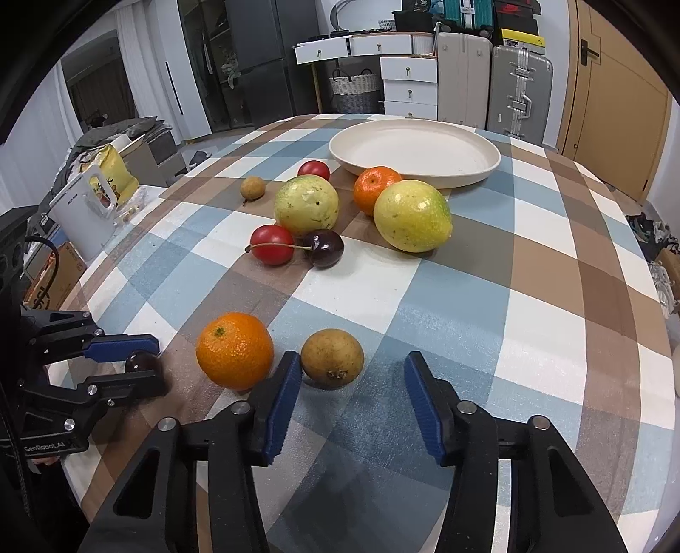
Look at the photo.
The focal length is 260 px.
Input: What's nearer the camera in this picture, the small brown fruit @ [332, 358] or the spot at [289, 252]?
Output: The small brown fruit @ [332, 358].
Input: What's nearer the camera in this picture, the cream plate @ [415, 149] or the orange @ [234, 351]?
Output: The orange.
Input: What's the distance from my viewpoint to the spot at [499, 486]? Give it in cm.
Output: Maybe 8.3 cm.
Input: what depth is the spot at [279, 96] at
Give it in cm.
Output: About 152.5 cm from the camera.
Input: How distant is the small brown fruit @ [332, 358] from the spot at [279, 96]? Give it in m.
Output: Straight line: 2.173 m.
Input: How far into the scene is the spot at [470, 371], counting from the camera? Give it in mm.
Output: Approximately 123 mm.
